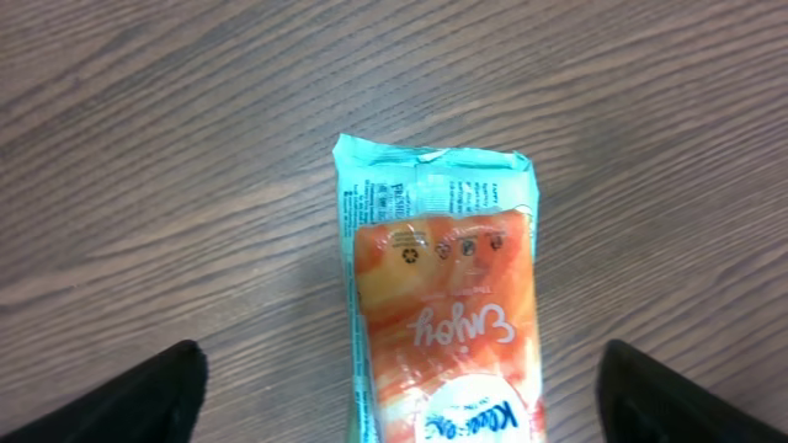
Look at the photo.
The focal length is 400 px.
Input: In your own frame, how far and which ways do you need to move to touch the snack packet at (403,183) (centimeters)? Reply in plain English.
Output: Estimate: 0 cm to the right, 2 cm up and 6 cm forward.
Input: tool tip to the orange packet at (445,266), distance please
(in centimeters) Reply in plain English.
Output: Estimated at 3 cm.
